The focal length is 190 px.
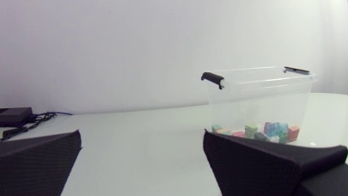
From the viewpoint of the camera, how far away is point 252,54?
0.83m

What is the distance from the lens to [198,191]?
0.33 m

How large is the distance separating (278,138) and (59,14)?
2.913 feet

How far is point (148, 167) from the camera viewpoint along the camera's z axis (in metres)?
0.41

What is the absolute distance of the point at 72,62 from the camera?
2.348 feet

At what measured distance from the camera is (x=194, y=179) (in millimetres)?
364

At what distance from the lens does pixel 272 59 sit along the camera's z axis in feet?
2.79

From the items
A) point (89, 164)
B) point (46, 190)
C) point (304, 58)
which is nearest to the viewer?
point (46, 190)

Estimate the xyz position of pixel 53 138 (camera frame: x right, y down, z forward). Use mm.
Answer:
(-51, 18, 70)

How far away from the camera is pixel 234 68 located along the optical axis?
2.727 feet

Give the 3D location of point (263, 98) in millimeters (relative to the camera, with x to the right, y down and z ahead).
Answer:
(191, 3, 385)

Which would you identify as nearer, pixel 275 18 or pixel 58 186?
pixel 58 186

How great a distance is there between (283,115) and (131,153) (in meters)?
0.39

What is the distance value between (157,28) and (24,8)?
0.62 m

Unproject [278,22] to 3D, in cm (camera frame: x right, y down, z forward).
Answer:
(52.5, -35.4, 80.8)

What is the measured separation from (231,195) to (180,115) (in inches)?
25.28

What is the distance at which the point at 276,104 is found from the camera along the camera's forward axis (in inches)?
15.70

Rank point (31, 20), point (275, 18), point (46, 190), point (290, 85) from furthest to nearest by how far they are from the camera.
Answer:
point (275, 18)
point (31, 20)
point (290, 85)
point (46, 190)

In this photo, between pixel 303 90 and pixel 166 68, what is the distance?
53.1 cm

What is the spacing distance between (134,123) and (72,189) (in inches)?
14.38

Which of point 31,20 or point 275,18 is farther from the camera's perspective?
point 275,18

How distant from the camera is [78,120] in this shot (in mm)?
705
